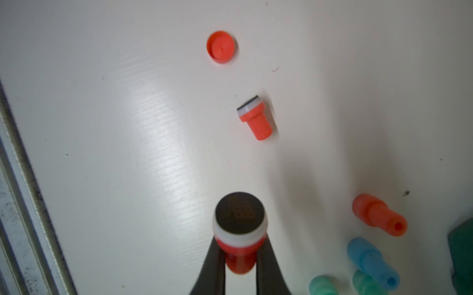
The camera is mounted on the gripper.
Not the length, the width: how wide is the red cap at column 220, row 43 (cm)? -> ~2.6 centimetres.
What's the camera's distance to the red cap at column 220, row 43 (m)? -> ~0.155 metres.
